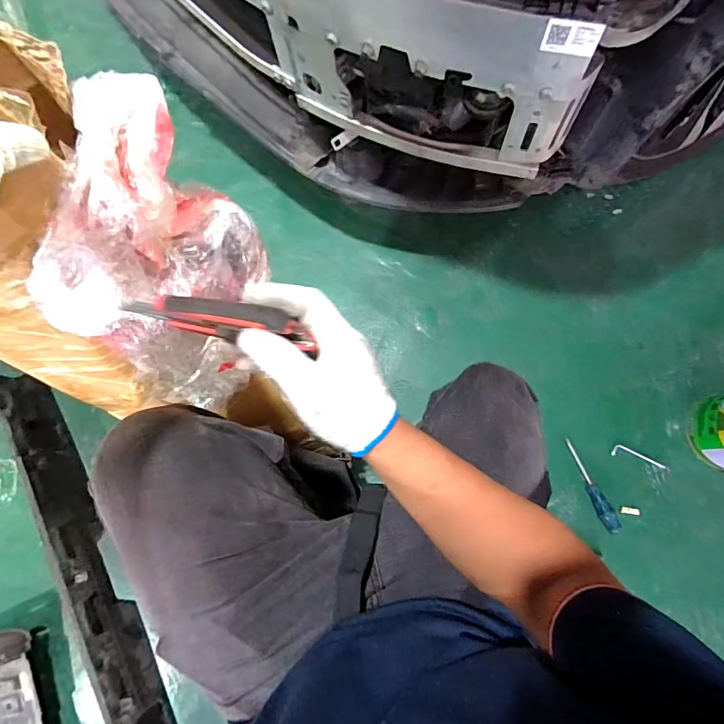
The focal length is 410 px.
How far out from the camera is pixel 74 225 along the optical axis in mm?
358

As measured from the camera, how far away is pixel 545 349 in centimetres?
88.7

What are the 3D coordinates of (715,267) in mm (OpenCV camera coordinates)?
(758, -198, 848)

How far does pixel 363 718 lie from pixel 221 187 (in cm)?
112.0

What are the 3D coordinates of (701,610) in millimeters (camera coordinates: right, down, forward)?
(646, 473, 703)

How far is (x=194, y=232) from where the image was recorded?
424mm

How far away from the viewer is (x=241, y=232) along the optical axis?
1.435 feet

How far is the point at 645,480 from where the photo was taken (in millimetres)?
769

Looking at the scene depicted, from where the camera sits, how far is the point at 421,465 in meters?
0.350

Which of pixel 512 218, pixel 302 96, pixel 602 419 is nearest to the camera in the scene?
pixel 302 96

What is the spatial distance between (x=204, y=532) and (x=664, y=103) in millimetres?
790

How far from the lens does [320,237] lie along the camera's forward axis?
95.4 cm

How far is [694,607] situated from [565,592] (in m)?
0.671

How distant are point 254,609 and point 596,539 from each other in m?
0.688

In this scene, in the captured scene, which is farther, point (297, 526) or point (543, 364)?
point (543, 364)

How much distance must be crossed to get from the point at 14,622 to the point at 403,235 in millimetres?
1163

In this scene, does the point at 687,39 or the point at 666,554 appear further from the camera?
the point at 666,554

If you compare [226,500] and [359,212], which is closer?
[226,500]

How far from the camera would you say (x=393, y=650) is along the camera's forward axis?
0.324m

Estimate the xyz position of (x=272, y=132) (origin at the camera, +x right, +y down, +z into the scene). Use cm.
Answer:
(-16.4, -43.0, 84.2)

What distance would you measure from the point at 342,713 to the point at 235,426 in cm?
28.1

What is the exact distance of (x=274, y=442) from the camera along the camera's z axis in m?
0.491

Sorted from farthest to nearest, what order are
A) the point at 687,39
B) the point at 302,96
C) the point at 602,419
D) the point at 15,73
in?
the point at 602,419
the point at 302,96
the point at 687,39
the point at 15,73
